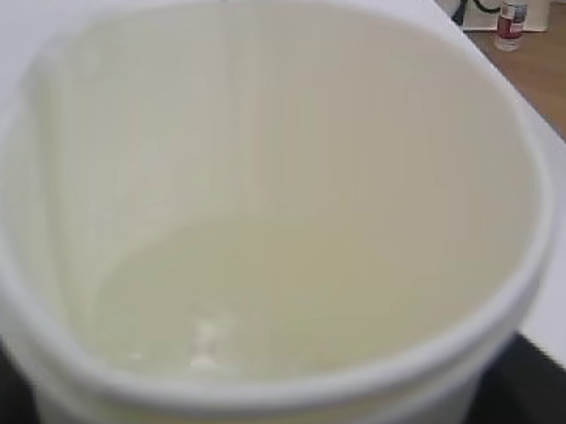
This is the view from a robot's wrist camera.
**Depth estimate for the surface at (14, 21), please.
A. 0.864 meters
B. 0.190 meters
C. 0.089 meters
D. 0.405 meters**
D. 0.405 meters

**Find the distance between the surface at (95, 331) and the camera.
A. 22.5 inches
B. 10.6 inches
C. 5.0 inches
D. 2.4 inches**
C. 5.0 inches

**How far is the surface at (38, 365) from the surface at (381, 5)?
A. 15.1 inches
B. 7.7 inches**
A. 15.1 inches

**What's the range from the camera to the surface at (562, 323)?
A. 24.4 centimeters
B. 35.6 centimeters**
A. 24.4 centimeters

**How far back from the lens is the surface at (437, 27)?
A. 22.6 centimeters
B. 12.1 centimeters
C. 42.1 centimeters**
C. 42.1 centimeters

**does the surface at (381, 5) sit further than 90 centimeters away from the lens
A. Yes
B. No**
B. No

